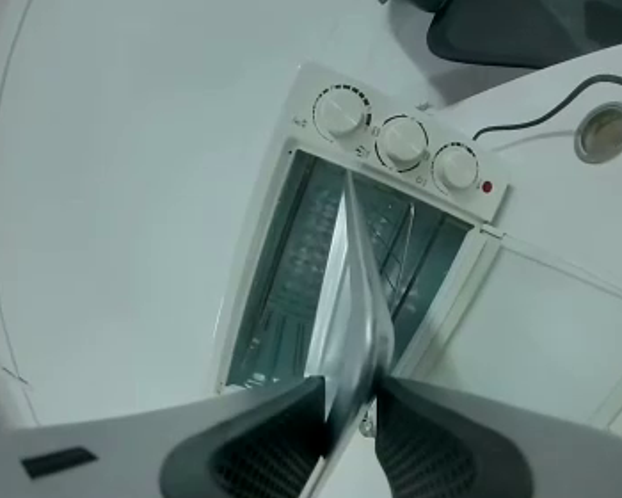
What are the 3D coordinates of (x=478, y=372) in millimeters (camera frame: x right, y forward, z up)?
(167, 226, -128)

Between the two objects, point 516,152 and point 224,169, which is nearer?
point 516,152

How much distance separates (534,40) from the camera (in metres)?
0.305

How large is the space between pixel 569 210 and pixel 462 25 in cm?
45.0

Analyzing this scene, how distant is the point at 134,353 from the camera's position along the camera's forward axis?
2.771ft

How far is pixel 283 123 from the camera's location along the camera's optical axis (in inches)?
9.26

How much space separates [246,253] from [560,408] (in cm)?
30.9

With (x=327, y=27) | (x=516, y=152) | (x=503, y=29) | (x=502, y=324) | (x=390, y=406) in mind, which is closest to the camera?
(x=390, y=406)

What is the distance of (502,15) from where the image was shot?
332 millimetres

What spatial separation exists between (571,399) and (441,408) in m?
0.169

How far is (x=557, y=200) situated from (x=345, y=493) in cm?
56.1

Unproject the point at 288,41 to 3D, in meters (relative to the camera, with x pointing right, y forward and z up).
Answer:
(-0.066, 0.553, 0.496)

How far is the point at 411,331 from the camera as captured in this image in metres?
0.351

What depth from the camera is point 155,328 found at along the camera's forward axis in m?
0.804

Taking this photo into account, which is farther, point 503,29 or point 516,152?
point 503,29

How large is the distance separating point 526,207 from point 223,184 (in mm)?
637

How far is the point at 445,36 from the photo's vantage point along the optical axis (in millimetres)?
398

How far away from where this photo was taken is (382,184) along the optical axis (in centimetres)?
26.2

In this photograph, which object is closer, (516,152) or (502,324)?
(502,324)

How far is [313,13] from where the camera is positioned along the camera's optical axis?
527 mm

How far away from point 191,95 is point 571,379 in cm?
83.4

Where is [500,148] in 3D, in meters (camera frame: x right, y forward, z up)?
(0.257, 0.300, 0.140)

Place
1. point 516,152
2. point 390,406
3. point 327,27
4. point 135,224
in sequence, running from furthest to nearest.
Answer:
1. point 135,224
2. point 327,27
3. point 516,152
4. point 390,406
